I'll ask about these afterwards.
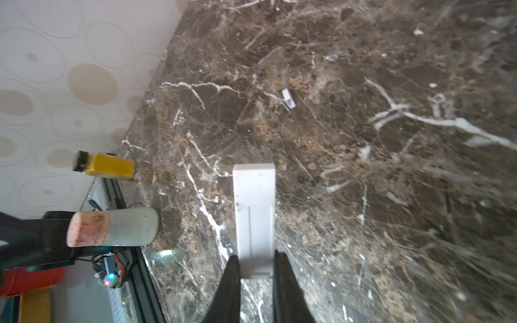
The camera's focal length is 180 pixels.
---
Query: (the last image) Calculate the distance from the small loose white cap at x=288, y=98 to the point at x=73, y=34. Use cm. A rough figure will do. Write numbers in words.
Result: fifty-eight centimetres
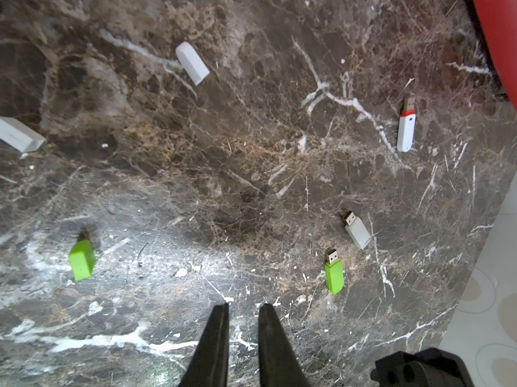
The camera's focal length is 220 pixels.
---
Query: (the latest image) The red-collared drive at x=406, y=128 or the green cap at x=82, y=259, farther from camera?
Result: the red-collared drive
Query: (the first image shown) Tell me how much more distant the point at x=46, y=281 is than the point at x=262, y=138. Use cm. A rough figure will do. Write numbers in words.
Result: twenty-nine centimetres
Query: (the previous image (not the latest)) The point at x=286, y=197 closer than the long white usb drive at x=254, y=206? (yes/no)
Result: no
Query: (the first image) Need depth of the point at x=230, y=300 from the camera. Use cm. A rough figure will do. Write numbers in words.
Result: six centimetres
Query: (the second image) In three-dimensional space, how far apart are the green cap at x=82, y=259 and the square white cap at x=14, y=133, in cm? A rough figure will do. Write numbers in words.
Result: seven centimetres
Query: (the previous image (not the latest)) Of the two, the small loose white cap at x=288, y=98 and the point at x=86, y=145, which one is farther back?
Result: the point at x=86, y=145
